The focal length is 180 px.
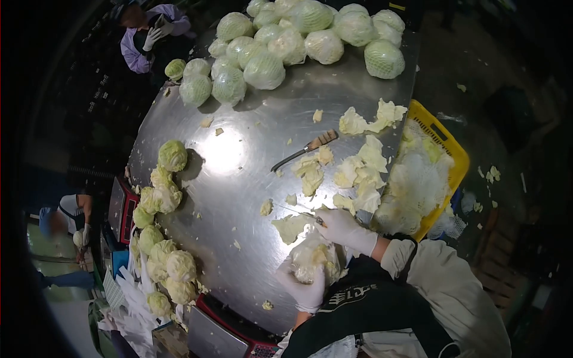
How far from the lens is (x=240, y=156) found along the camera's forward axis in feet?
1.767

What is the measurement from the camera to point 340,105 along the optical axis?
497 millimetres

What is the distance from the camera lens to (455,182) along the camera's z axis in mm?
602

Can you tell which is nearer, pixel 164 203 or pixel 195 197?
pixel 164 203

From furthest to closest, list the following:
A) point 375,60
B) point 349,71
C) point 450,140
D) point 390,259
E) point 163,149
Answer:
1. point 450,140
2. point 349,71
3. point 163,149
4. point 375,60
5. point 390,259

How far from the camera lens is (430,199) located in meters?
0.568

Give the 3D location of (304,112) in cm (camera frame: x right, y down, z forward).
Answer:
(0.1, -21.4, 51.9)

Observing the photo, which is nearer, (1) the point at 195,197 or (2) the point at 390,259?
(2) the point at 390,259

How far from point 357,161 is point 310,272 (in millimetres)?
275

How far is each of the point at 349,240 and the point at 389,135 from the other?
0.305m

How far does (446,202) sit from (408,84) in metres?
0.497

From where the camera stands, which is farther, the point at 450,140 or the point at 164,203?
the point at 450,140

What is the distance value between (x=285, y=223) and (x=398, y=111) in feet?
1.508

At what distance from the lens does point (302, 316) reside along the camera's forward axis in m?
0.311

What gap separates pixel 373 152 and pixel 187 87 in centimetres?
66.5

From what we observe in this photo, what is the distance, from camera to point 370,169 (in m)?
0.450

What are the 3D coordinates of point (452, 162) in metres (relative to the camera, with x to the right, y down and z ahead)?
(0.702, -0.105, 0.659)

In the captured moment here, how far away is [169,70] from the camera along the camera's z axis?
0.579m

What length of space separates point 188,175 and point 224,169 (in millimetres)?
172

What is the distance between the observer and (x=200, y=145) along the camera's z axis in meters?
0.582

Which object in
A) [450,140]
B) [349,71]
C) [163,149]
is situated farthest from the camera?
[450,140]

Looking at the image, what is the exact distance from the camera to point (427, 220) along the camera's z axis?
595 millimetres

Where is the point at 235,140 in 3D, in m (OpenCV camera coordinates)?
(-0.222, -0.141, 0.555)
